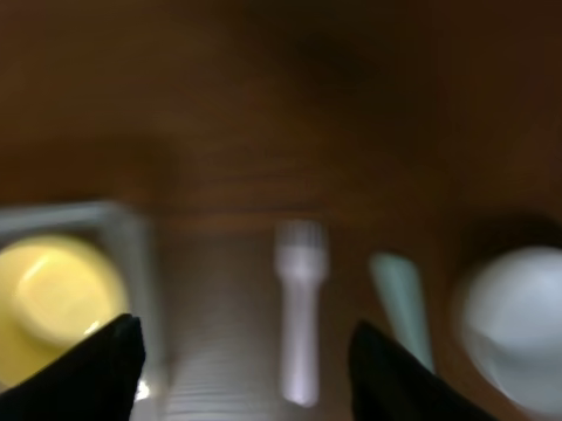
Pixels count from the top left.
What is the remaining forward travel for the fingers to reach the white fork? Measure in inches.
8.8
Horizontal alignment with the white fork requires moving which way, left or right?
right
